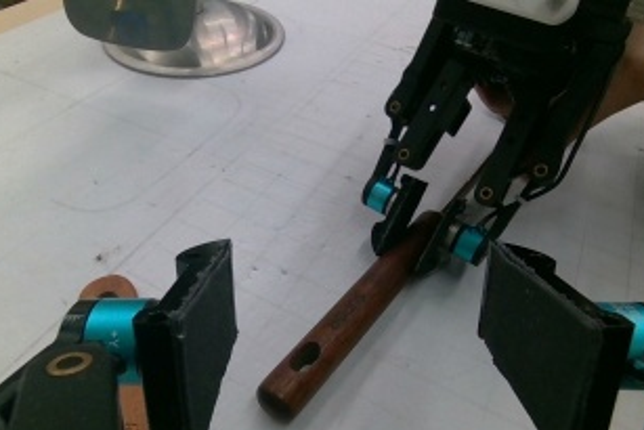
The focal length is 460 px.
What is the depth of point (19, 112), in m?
0.295
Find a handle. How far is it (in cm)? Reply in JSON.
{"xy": [290, 384], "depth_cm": 16.4}
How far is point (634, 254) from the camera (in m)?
0.240
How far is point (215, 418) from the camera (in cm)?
17.0
